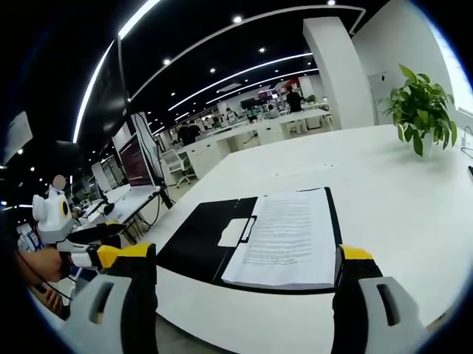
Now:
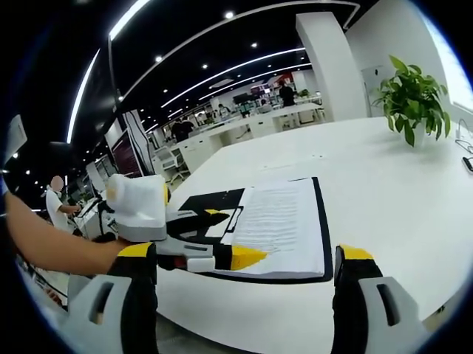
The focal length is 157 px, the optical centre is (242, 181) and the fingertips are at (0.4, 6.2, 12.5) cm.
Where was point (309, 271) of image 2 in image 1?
[325, 282]
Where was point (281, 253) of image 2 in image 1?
[298, 264]
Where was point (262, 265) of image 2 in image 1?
[278, 277]
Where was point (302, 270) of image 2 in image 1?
[318, 281]
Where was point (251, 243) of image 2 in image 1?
[267, 254]
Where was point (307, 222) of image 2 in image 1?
[321, 233]
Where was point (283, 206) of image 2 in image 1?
[297, 216]
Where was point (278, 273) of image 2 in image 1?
[295, 285]
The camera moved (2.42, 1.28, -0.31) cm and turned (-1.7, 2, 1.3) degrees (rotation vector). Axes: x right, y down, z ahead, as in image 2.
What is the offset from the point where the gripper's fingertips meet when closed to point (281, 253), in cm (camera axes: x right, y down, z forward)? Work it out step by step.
Same point in image 1: (298, 264)
Lens distortion: too large to triangulate
Depth ≈ 24.8 cm
Right of the camera ≈ 6.9 cm
Down from the camera ≈ 12.7 cm
From the fingertips = (right, down, depth) - fingertips = (6.9, 12.7, 24.8) - (0.4, 6.2, 12.5) = (6.5, 6.5, 12.3) cm
Between the fingers? no
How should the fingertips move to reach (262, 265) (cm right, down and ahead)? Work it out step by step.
Same point in image 1: (278, 277)
Lens distortion: too large to triangulate
Depth ≈ 23.8 cm
Right of the camera ≈ 3.5 cm
Down from the camera ≈ 14.5 cm
From the fingertips = (right, down, depth) - fingertips = (3.5, 14.5, 23.8) - (0.4, 6.2, 12.5) = (3.1, 8.3, 11.3) cm
Between the fingers? no
